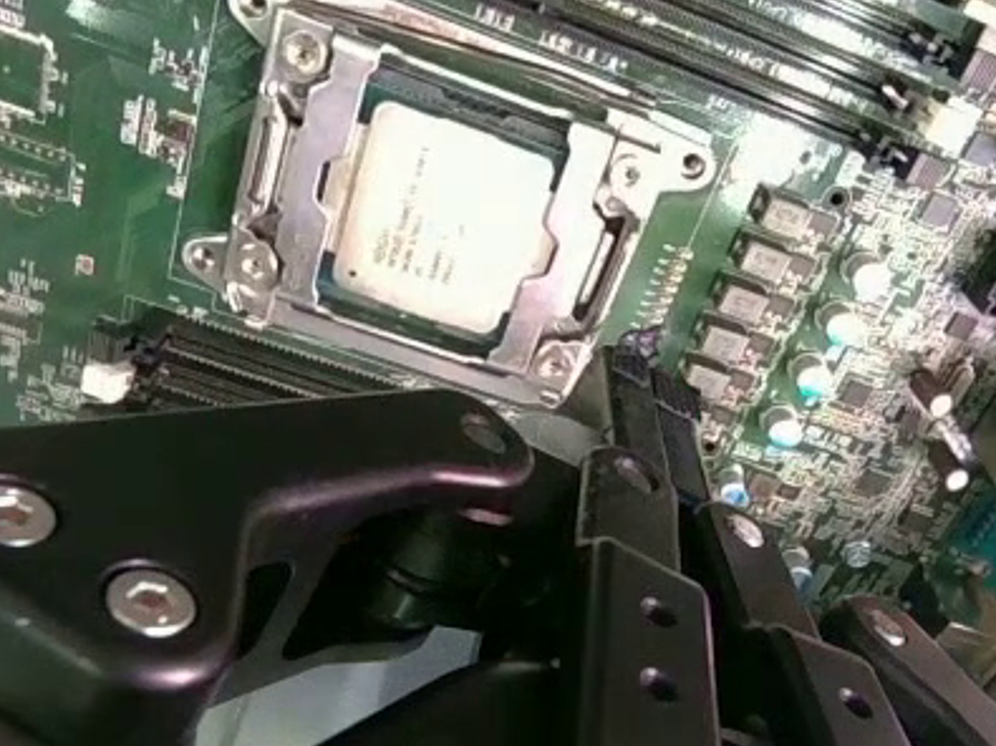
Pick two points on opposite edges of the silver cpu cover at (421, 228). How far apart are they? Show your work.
Physical size ≈ 7.7 cm
Edges: (377, 360), (488, 33)
Size in the image = √((488 - 377)² + (360 - 33)²) = 345 px
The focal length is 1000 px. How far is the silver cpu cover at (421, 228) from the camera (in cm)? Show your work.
Distance from the camera = focal length × physical size / size in the image = 1000 × 7.7 / 345 = 22.3 cm
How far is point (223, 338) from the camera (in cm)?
23.1
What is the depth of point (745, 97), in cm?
20.1
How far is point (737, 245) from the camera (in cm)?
21.9
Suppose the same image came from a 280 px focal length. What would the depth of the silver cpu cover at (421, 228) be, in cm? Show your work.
Distance from the camera = focal length × physical size / size in the image = 280 × 7.7 / 345 = 6.2 cm
